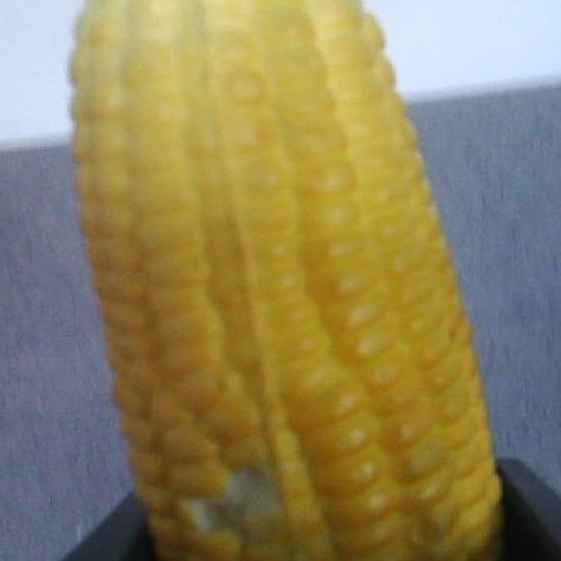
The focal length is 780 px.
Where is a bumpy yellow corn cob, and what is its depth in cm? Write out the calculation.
Pixel: (298, 393)
Edge pixels: (115, 387), (465, 320)
Size in the image = √((465 − 115)² + (387 − 320)²) = 356 px
True size ≈ 4.3 cm
Depth = focal length × true size ÷ size in the image = 780 × 4.3 ÷ 356 = 9.4 cm
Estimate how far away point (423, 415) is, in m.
0.093
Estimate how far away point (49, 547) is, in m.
0.415
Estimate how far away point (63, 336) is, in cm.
48.5
